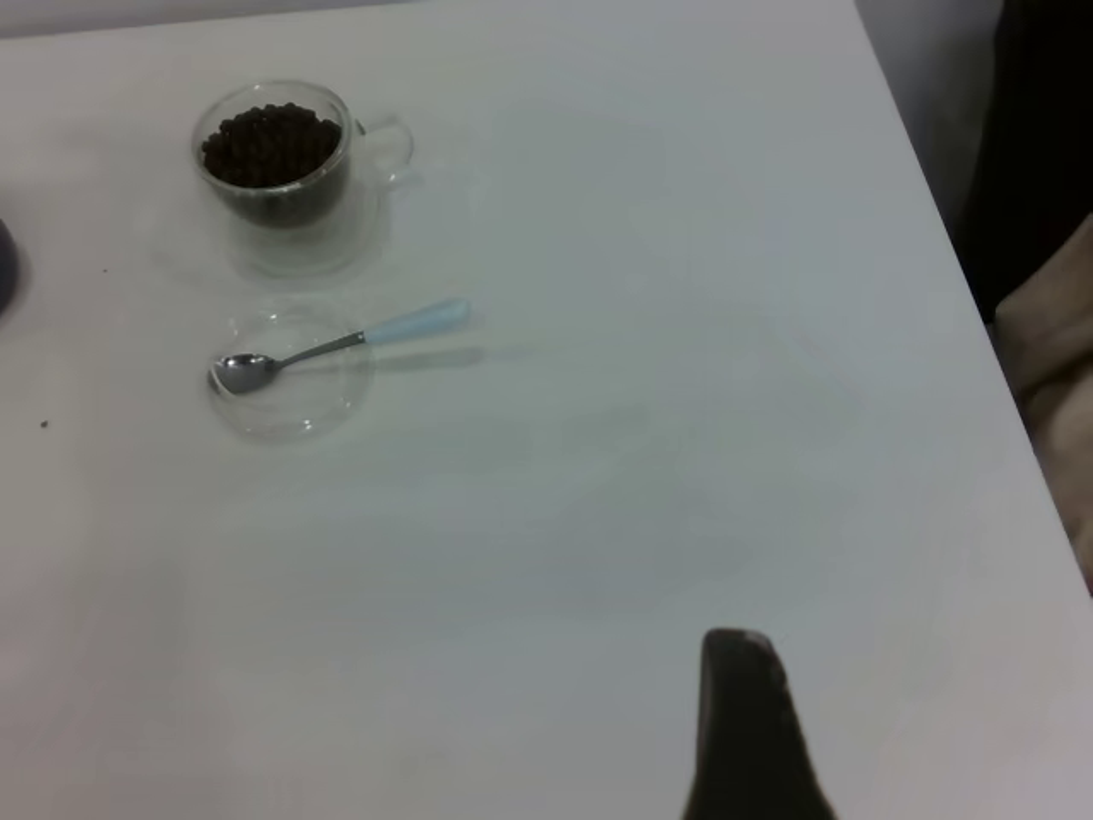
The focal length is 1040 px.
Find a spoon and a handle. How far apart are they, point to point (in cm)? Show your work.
Spoon: pixel (236, 374), depth ≈ 57.0 cm
Handle: pixel (450, 315), depth ≈ 58.3 cm
Offset in the image plane ≈ 12.0 cm
Depth offset = 58.3 − 57.0 = 1.3 cm
Distance = √(offset in the image plane² + depth offset²) = √(12.0² + 1.3²) = 12.1 cm
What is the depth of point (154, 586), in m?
0.510
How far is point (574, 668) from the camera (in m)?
0.483
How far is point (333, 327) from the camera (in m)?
0.590
